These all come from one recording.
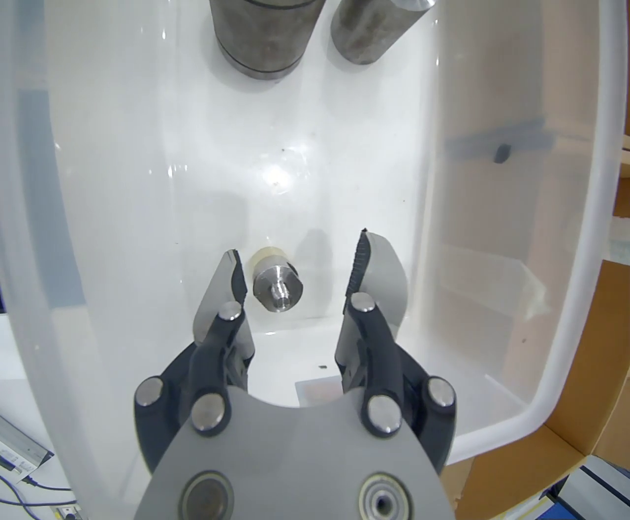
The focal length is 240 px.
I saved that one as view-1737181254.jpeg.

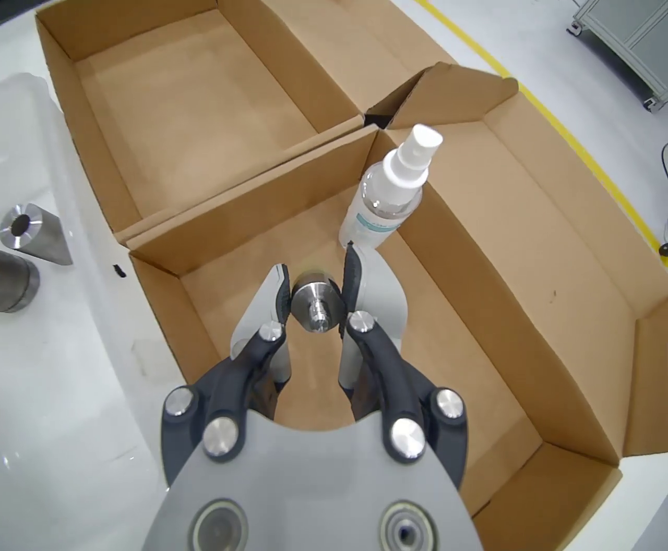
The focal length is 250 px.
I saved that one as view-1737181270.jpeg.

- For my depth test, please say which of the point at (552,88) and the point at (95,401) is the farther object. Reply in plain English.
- The point at (552,88), I'd say.
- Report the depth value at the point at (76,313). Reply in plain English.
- Close to 21.4 centimeters.
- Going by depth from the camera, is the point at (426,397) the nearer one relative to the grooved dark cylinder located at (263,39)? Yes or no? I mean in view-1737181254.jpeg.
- Yes
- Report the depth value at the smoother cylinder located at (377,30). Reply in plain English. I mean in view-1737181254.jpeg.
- The depth is 10.8 centimeters.
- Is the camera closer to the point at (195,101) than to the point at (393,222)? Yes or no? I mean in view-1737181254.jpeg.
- Yes
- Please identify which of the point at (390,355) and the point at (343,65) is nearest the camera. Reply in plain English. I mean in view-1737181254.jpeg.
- Should be the point at (390,355).
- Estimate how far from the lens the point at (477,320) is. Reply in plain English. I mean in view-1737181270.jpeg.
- The depth is 21.8 centimeters.
